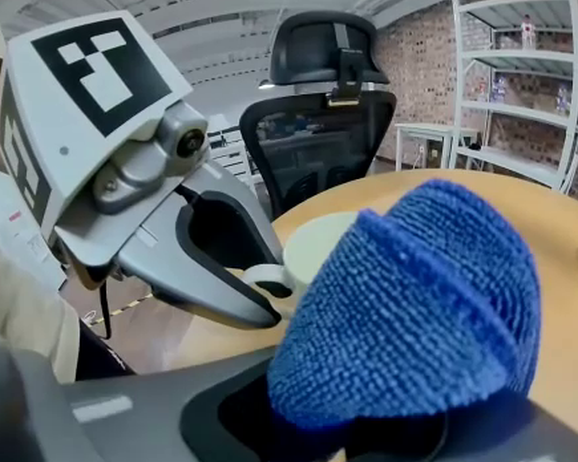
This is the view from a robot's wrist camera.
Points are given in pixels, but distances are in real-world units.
The point at (281, 197) lies at a distance from the point at (274, 312) of about 25 in.
Of the point at (475, 166) and the point at (140, 153), the one sitting further away is the point at (475, 166).
The point at (215, 328) appears at a camera distance of 8 in.
The point at (281, 197) is at a depth of 29 in.
The camera sees the point at (194, 138) at a depth of 4 in.
The camera depth at the point at (274, 312) is 5 in.
Relative to the camera, the point at (359, 186) sits at a depth of 18 in.
